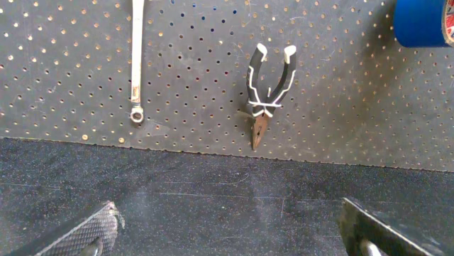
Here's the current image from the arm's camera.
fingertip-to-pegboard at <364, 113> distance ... 35.3 centimeters
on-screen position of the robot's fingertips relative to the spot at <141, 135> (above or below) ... below
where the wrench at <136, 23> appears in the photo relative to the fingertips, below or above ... above
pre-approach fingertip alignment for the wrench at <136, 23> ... left 11.6 centimeters / up 6.5 centimeters
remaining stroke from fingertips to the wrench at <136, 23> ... 24.2 centimeters
